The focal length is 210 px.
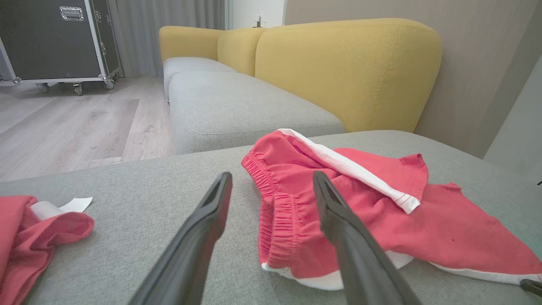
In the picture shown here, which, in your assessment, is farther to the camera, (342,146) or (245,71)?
(245,71)

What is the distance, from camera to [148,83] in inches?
98.94

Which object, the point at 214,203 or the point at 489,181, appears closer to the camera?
the point at 214,203

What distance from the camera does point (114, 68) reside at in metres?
2.27

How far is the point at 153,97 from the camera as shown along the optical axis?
1997 millimetres

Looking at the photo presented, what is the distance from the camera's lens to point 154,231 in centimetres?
19.9

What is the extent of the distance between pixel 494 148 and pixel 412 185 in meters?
0.95

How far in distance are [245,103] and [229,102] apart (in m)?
0.06

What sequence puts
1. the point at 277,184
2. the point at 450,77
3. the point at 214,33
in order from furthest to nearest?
the point at 214,33, the point at 450,77, the point at 277,184

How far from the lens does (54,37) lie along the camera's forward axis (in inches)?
63.70

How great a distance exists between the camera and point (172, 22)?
9.130 feet

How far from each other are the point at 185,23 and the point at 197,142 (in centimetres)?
315.0

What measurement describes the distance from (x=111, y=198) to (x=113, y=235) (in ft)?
0.21

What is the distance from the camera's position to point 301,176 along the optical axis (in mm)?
227

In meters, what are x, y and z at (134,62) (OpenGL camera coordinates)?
(-1.900, 1.376, -2.802)

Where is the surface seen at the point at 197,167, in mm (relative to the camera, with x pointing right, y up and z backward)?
(-113, -9, -314)

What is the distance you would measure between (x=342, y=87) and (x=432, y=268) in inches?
28.74

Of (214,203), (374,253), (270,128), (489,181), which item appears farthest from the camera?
(270,128)

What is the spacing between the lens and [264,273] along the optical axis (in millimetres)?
173

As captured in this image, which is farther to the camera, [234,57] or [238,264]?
[234,57]

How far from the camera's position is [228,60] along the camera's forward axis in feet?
6.69

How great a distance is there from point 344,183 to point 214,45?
8.625ft

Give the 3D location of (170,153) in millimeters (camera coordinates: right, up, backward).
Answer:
(-530, 47, -1086)
